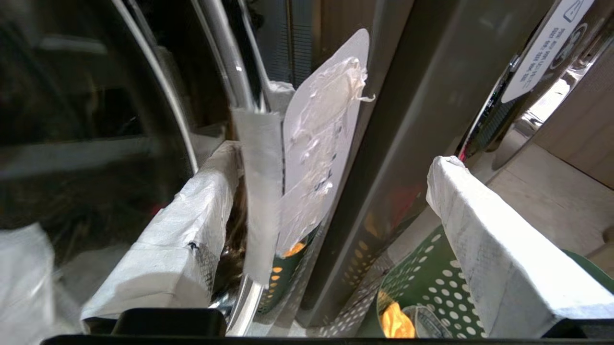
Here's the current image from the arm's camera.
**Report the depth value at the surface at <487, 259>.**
That's 8.6 centimetres.

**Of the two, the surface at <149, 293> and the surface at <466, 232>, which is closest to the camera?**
The surface at <149, 293>, I think.

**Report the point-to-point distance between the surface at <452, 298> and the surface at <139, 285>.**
I get 58.4 centimetres.

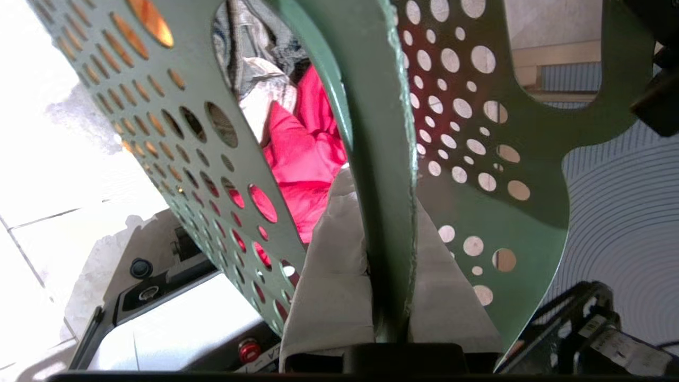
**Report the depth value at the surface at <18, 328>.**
That's 55.2 centimetres.

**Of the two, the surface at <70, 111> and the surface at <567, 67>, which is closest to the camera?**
The surface at <70, 111>, I think.

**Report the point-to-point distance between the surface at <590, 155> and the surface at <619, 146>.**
I get 5.7 centimetres.

